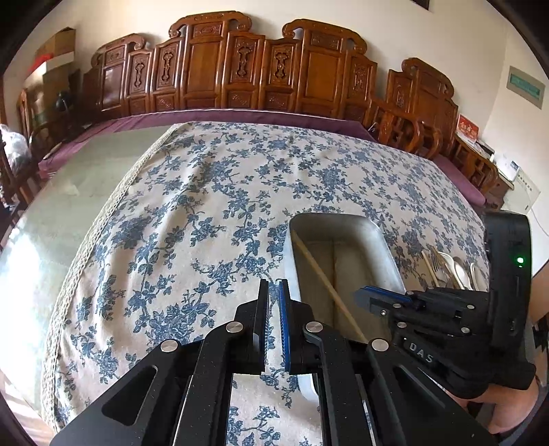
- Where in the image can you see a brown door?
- no brown door in this image
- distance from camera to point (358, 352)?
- 0.069m
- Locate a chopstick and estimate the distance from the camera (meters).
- (323, 279), 0.249m
